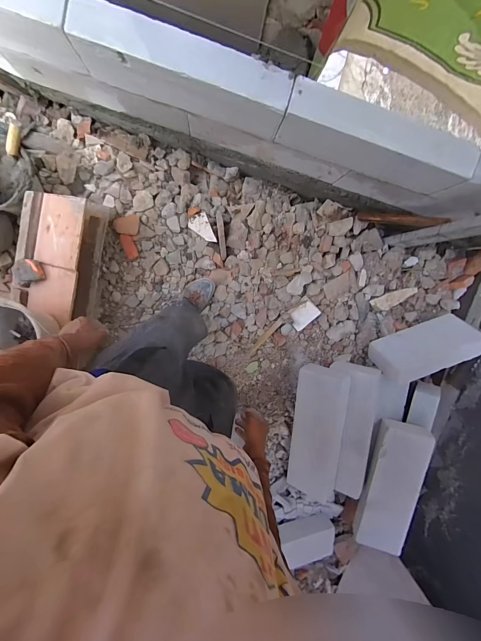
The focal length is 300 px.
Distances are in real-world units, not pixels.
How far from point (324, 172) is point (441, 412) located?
135.0cm

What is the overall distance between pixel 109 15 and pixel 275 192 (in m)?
0.847

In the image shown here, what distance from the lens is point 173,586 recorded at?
0.507 ft

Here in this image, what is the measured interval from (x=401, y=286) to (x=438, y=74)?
849 millimetres

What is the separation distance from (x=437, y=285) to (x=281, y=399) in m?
1.008

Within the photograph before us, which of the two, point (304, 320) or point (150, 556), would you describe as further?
point (304, 320)

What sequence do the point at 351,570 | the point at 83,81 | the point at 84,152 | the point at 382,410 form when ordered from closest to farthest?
the point at 83,81 < the point at 84,152 < the point at 382,410 < the point at 351,570

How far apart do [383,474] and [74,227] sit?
1.737m

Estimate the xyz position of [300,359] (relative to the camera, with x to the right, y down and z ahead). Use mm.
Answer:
(303, 199, 1509)

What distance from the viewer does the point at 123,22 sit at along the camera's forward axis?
0.773m

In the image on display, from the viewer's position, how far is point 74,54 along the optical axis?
2.788 feet

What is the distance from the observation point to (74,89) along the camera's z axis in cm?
105.5

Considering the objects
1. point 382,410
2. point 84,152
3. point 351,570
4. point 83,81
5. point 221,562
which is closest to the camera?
point 221,562

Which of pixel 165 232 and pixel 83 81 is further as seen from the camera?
pixel 165 232

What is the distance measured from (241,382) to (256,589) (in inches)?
51.24

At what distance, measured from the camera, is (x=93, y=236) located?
1.112 m

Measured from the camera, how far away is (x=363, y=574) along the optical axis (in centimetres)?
171.0

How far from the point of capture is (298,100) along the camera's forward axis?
2.771ft

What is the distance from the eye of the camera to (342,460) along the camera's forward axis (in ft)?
4.879

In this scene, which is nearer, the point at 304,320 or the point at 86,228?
the point at 86,228

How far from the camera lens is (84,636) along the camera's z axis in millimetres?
116

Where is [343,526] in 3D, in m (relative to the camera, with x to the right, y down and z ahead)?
(0.612, 1.226, 1.760)

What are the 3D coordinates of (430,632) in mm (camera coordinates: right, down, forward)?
(943, 1547, 1469)
